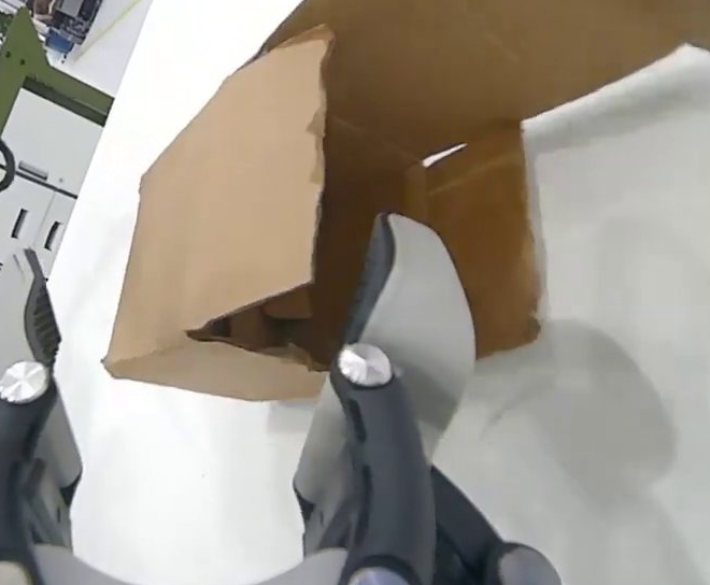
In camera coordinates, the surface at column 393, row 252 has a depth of 4in.
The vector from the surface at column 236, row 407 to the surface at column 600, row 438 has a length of 6in.
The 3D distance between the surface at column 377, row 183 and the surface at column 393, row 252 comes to 3in.
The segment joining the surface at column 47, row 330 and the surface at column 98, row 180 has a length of 21in.
